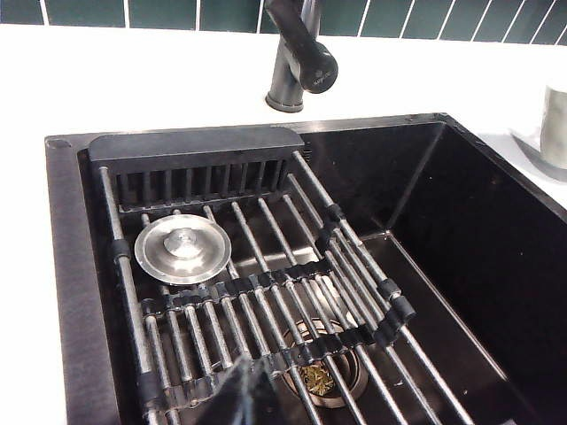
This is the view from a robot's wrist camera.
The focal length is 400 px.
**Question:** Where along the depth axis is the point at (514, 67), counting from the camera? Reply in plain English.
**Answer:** From where the picture was taken, the point at (514, 67) is about 28.8 inches away.

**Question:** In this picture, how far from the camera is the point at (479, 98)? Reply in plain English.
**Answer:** From the lens, the point at (479, 98) is about 25.5 inches away.

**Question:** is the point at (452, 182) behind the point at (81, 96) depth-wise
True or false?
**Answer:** true

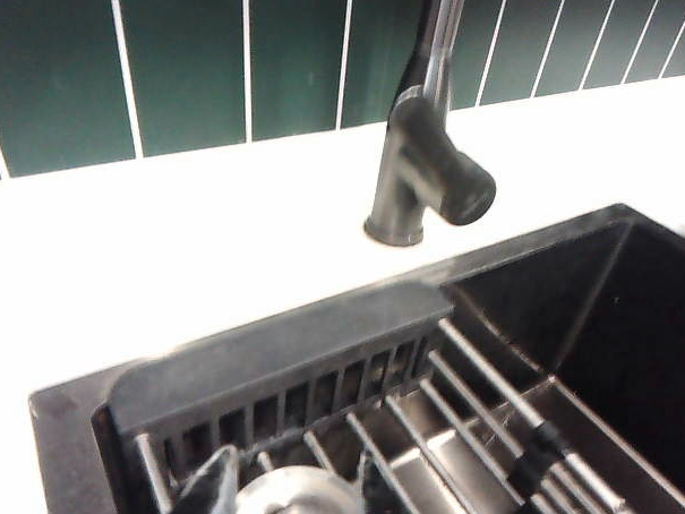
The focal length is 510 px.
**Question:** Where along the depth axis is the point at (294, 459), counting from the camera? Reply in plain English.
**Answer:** From where the picture was taken, the point at (294, 459) is about 12.9 inches away.

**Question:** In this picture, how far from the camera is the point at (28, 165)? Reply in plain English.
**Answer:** From the lens, the point at (28, 165) is about 12.2 inches away.

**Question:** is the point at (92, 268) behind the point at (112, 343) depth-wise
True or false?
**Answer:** true

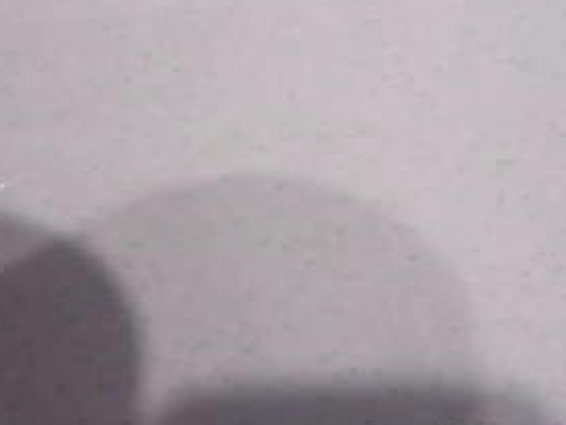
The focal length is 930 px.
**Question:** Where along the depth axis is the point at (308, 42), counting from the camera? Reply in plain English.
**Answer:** From where the picture was taken, the point at (308, 42) is about 9.7 inches away.

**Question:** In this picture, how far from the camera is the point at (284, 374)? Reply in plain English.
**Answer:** From the lens, the point at (284, 374) is about 7.0 inches away.

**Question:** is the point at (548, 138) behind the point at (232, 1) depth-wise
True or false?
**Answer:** false

